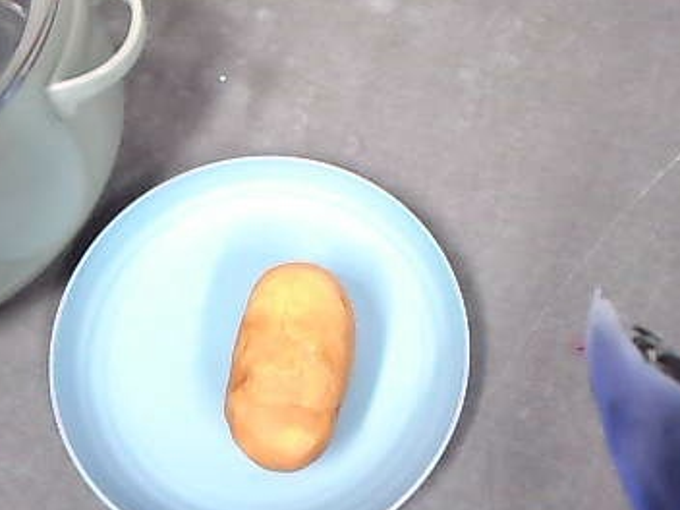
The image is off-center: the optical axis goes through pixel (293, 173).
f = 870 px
Where does the potato lie, in cm, relative to the point between the gripper's closed fingertips? Use camera axes x right, y down, z forward. -> (0.0, 5.4, 24.2)
